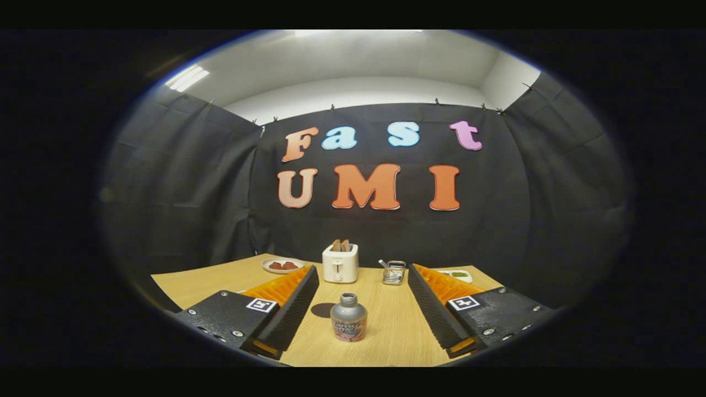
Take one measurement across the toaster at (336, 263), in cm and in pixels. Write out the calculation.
True size ≈ 14.2 cm
Edges: (322, 263), (358, 263)
Size in pixels = 358 - 322 = 36 px
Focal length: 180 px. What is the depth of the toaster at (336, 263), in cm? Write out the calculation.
Distance from the camera = focal length · true size / size in pixels = 180 · 14.2 / 36 = 71.0 cm
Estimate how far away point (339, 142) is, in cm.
103.1
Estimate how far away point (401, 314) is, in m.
0.430
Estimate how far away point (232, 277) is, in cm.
57.0
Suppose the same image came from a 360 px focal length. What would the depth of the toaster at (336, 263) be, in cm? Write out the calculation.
Distance from the camera = focal length · true size / size in pixels = 360 · 14.2 / 36 = 142.0 cm
